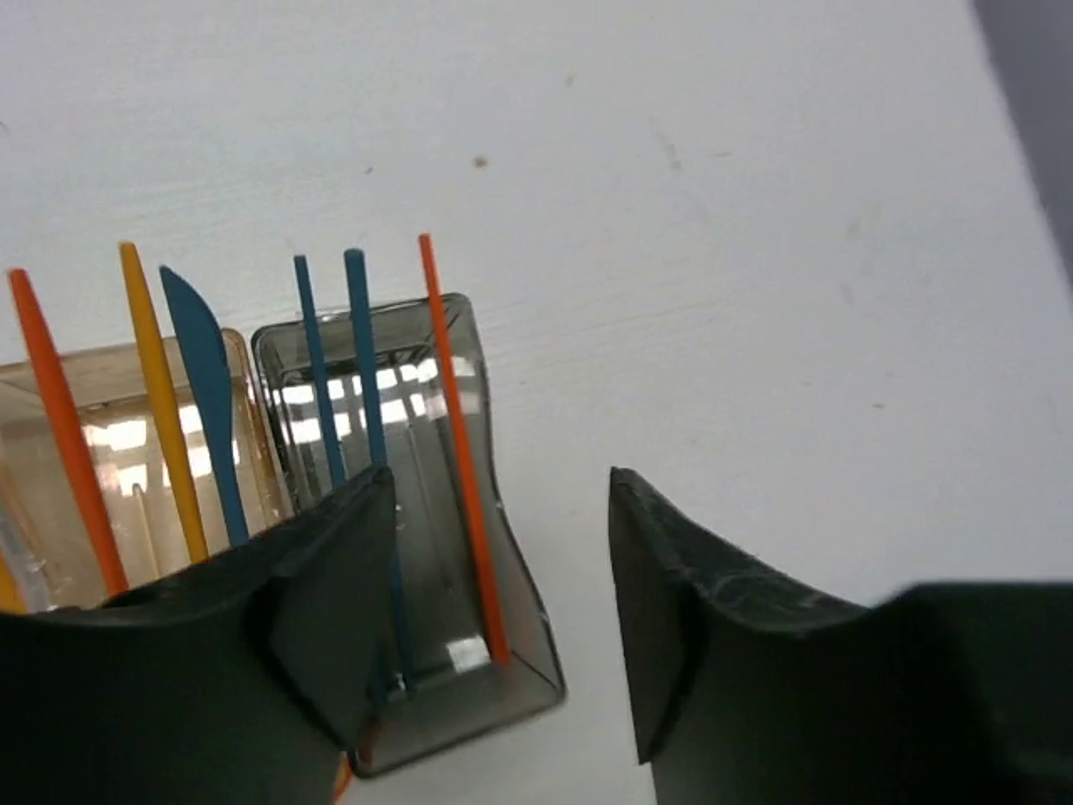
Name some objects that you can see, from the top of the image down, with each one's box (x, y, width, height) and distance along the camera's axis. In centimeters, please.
1. yellow plastic stick: [119, 242, 89, 320], 22.1 cm
2. blue plastic stick: [344, 248, 72, 441], 23.7 cm
3. blue plastic stick: [293, 255, 52, 233], 24.0 cm
4. blue plastic stick: [159, 267, 91, 280], 22.3 cm
5. orange plastic stick: [8, 268, 119, 327], 20.9 cm
6. clear plastic container: [251, 295, 314, 481], 26.0 cm
7. clear plastic container: [0, 330, 288, 279], 22.0 cm

